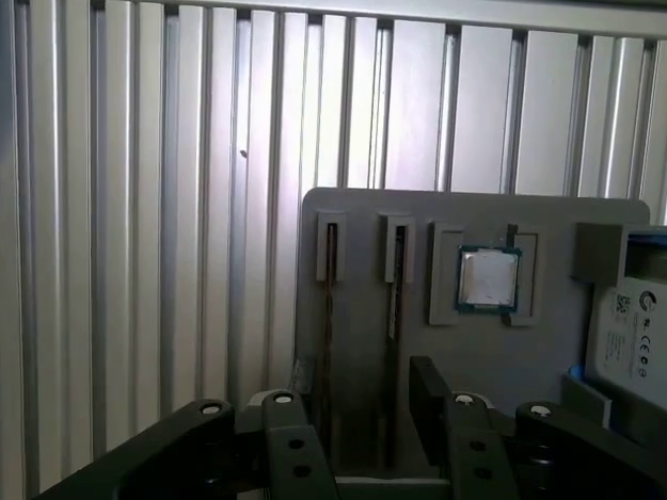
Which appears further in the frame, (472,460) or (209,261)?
(209,261)

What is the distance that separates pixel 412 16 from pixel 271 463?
0.24 metres

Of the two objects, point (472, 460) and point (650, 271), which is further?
point (650, 271)

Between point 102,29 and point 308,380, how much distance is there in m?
0.23

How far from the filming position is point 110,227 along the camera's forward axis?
243 millimetres

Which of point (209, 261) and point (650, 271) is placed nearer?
point (650, 271)

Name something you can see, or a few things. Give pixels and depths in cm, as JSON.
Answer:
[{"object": "square silver processor chip", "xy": [488, 278], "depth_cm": 23.4}, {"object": "ram", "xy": [331, 313], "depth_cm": 24.1}, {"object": "grey holder", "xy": [354, 216], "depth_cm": 23.8}]

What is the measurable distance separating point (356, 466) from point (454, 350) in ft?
0.30

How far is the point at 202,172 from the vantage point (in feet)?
0.80

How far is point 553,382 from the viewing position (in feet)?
0.83

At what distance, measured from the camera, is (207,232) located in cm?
24.6

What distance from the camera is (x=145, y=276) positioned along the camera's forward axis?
246 mm

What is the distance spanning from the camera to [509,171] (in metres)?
0.25

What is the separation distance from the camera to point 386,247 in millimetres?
223

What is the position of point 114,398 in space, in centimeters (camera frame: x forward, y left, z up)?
(25.2, 13.2, -9.0)

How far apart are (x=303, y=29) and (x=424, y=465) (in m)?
0.27

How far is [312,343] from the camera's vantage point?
0.24 metres

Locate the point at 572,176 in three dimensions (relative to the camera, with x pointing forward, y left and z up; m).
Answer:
(0.252, -0.144, 0.044)
